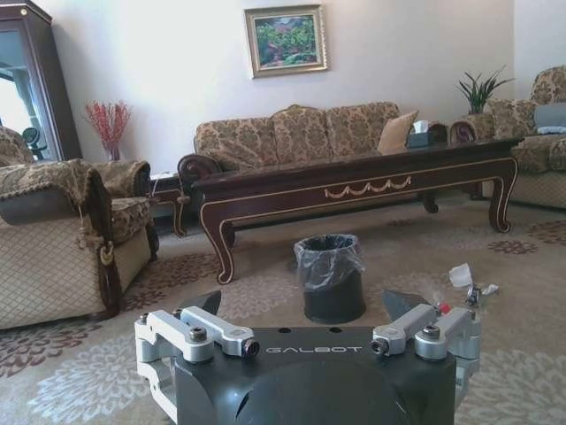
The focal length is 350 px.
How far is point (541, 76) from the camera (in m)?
2.690
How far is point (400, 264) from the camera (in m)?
1.653
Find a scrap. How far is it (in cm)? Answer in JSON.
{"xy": [460, 275], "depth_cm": 135.6}
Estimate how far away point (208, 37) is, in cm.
341.1
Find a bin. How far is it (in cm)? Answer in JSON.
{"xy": [332, 276], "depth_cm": 115.1}
